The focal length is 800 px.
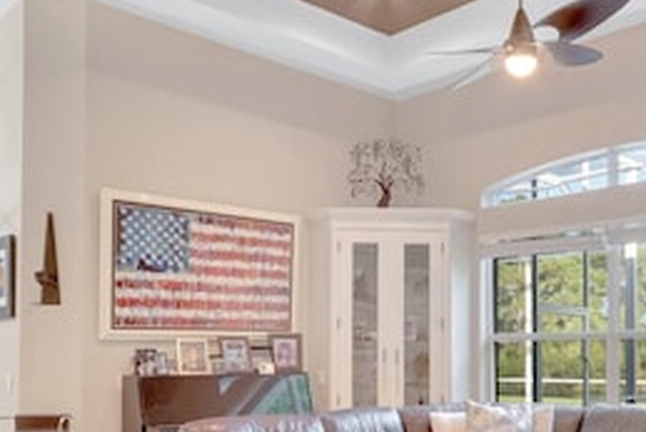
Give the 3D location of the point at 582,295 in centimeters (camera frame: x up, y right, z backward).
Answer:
(-67, 221, -656)

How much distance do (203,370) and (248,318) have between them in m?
0.61

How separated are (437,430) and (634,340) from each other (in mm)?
1794

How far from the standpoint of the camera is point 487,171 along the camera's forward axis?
728cm

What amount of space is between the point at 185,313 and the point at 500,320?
2760 millimetres

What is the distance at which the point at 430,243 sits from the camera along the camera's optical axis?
724 cm

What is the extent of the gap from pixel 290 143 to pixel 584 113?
2609 millimetres

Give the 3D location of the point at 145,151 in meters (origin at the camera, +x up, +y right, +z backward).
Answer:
(0.47, -1.30, -6.61)

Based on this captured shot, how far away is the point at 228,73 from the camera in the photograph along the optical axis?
7.15 meters

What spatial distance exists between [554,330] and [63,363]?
386 cm

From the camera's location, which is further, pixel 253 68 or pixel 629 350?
pixel 253 68

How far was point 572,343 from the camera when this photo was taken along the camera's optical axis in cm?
659

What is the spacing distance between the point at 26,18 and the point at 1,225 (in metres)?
1.52

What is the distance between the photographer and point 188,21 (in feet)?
22.4

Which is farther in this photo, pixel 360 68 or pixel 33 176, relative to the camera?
pixel 360 68

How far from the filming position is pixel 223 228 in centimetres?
691

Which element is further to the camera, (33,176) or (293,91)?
(293,91)

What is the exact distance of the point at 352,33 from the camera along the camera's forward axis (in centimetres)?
754

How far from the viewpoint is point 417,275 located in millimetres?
7215

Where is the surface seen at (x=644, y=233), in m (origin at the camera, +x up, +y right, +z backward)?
(-0.13, 2.56, -6.09)

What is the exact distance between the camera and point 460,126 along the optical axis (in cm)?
761
